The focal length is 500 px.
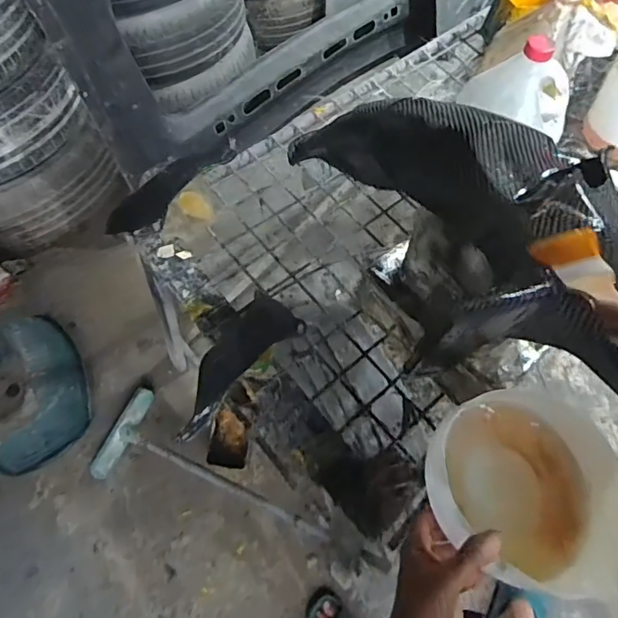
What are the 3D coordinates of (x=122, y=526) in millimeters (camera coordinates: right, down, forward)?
(-488, 548, 1398)

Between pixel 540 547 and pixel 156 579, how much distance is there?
3.485 ft

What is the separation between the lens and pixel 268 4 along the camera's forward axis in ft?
6.01

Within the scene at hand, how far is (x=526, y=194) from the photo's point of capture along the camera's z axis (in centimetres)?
45.8

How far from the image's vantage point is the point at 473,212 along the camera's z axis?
20.35 inches

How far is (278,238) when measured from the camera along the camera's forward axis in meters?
0.85

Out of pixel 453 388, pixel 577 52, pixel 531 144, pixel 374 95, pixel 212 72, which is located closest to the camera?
pixel 531 144

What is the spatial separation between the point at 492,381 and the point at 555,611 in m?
0.99

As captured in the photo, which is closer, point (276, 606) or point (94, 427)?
point (276, 606)

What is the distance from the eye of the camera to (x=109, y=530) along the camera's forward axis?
4.534ft

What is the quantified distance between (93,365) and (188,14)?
1.11 m

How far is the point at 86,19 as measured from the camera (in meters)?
1.16

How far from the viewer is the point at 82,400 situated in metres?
1.45

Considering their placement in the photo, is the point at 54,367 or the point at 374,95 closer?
the point at 374,95

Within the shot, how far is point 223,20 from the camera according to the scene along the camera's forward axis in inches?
60.47

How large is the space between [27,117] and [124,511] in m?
1.14

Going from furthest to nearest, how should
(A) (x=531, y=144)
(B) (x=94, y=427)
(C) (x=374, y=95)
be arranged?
1. (B) (x=94, y=427)
2. (C) (x=374, y=95)
3. (A) (x=531, y=144)

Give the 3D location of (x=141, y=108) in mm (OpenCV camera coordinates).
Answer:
(-496, -596, 1383)

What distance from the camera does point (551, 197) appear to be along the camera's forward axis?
448 mm

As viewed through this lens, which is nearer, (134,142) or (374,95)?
(374,95)

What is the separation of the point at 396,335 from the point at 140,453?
3.206 feet

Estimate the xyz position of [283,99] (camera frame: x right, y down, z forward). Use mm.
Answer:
(-92, -761, 1689)

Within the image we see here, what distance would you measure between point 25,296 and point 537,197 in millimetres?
1643
